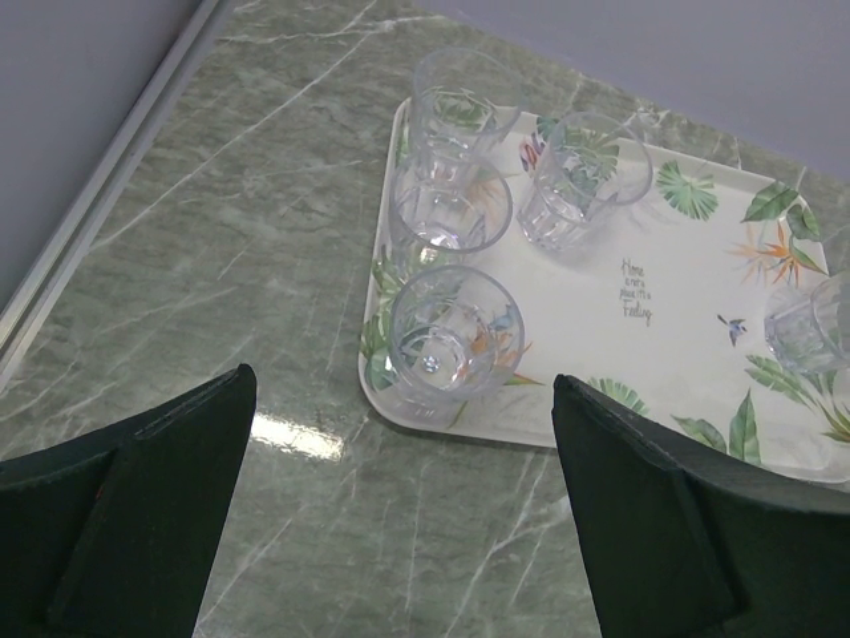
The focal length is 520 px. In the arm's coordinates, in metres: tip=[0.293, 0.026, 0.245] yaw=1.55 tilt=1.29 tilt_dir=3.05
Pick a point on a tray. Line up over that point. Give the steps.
Tray: pixel (656, 322)
Where the gripper would land: (333, 476)
Offset right in the image ≈ 0.268 m
Offset up in the image ≈ 0.140 m
Image right, in the arm's axes = (cos(yaw), sin(yaw)) = (cos(1.55), sin(1.55)) = (0.021, 1.000)
Image up, in the arm's axes = (-sin(yaw), cos(yaw)) = (-1.000, 0.021)
Move = offset right × image right + offset up × image up = 0.268 × (0.021, 1.000) + 0.140 × (-1.000, 0.021) = (-0.134, 0.271) m
New position = tip + move = (0.293, 0.026) + (-0.134, 0.271) = (0.159, 0.297) m
Length of the move = √((-0.134)² + 0.271²) = 0.302 m
Already lined up (within 0.02 m)? 0.302 ≥ 0.02, so no
